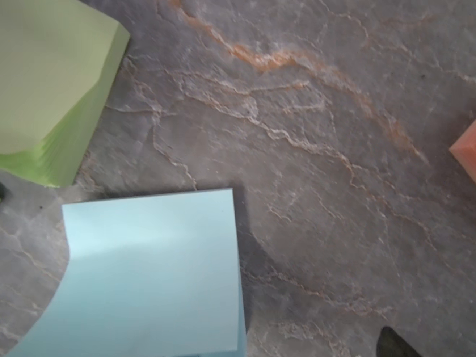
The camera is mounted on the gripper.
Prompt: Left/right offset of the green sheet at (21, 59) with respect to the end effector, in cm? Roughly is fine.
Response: Left: 11 cm

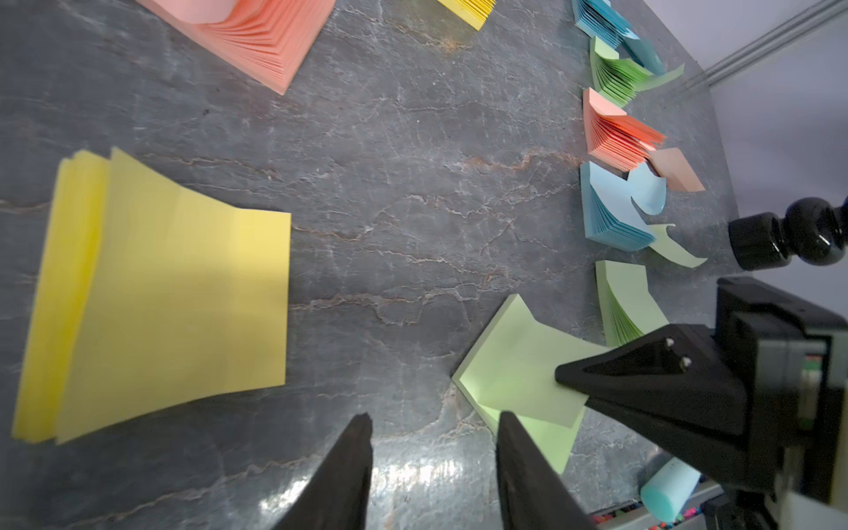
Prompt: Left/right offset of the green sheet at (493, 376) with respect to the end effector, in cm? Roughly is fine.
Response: Right: 4 cm

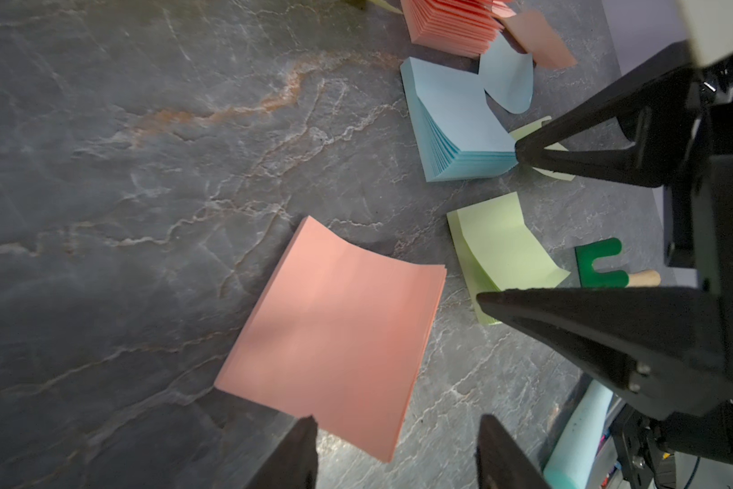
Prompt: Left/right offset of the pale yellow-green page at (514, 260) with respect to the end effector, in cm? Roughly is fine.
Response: Right: 9 cm

